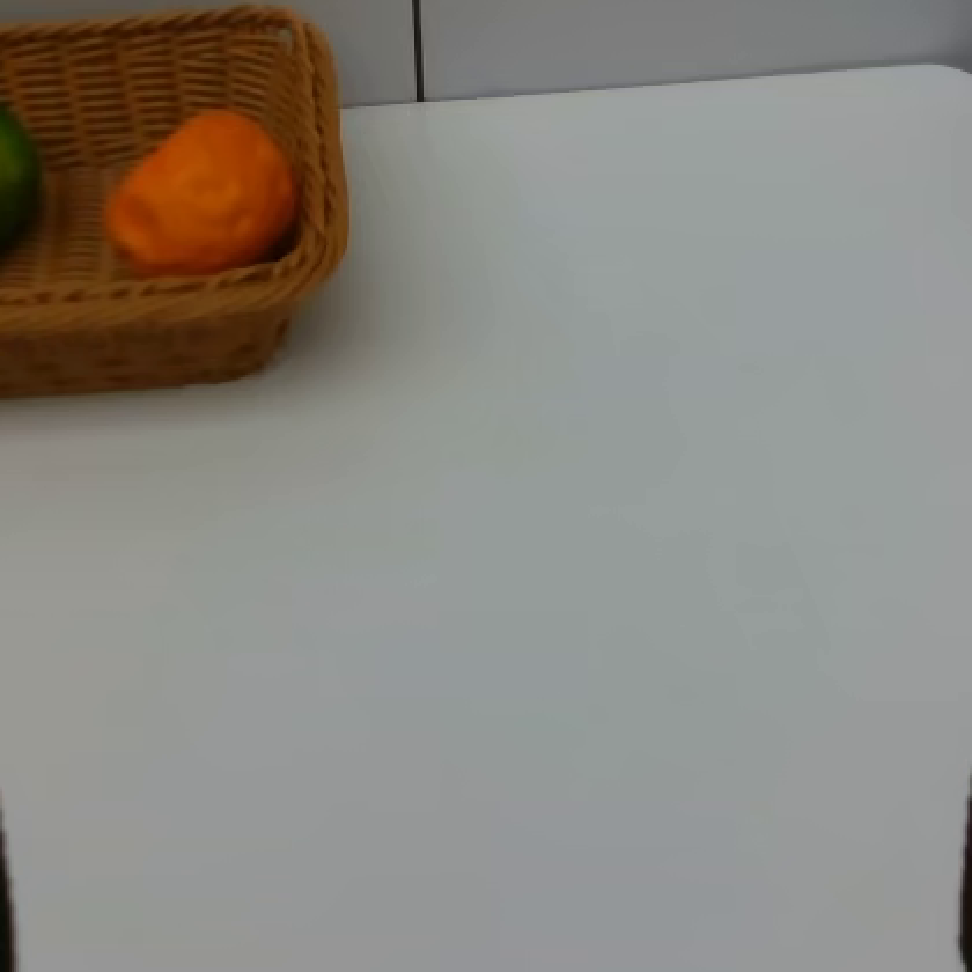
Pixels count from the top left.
(1) is the orange at column 204, row 207 over 3 cm wide
Solution: yes
